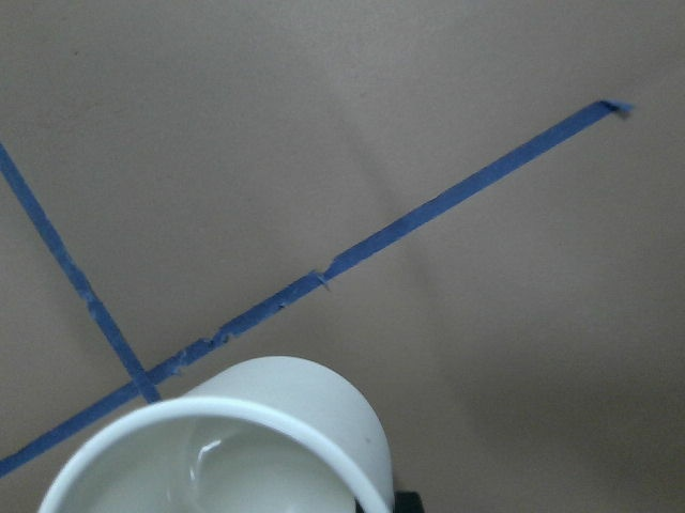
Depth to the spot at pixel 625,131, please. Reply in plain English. The spot at pixel 625,131 sits 10.3 inches from the camera.
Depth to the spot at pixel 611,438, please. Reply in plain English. The spot at pixel 611,438 sits 10.8 inches from the camera.
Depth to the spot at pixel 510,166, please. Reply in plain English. The spot at pixel 510,166 sits 10.6 inches from the camera.
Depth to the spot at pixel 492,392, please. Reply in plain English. The spot at pixel 492,392 sits 11.0 inches from the camera.
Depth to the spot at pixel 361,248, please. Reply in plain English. The spot at pixel 361,248 sits 11.0 inches from the camera.
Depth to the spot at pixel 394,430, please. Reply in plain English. The spot at pixel 394,430 sits 11.2 inches from the camera.
